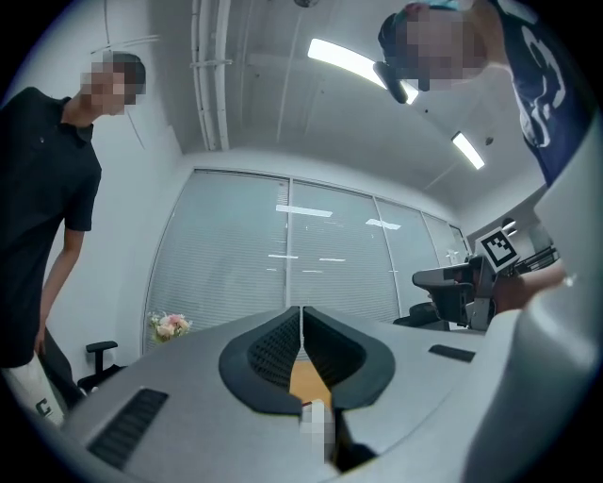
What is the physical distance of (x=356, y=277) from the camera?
1214 mm

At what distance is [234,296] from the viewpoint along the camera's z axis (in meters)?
0.93

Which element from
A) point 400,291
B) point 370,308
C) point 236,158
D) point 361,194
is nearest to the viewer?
point 370,308

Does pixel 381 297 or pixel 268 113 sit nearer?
pixel 381 297

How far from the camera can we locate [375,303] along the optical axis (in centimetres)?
115.2

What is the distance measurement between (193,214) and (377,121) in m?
2.70

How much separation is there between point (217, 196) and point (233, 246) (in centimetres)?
55.2

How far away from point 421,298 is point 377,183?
1.70m

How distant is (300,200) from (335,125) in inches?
57.43

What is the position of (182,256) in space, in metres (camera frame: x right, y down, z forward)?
(-0.942, 0.129, 0.929)

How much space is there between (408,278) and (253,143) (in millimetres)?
2534

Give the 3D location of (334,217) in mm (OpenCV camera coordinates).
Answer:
(334, -230, 1433)

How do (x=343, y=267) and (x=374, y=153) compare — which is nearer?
(x=343, y=267)

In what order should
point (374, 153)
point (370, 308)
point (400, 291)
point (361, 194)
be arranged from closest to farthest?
point (370, 308)
point (400, 291)
point (361, 194)
point (374, 153)

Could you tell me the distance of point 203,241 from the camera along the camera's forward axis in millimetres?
1021

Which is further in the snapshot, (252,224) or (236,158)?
(236,158)

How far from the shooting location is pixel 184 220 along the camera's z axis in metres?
1.04

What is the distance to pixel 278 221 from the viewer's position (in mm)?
1263

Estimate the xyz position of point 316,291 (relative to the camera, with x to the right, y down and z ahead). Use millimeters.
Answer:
(115, 413, 1083)

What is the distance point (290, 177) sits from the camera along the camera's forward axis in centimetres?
149.9

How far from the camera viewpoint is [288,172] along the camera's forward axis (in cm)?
154.8

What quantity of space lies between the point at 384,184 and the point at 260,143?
1.96 meters

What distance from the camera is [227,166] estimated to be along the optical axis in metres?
1.38
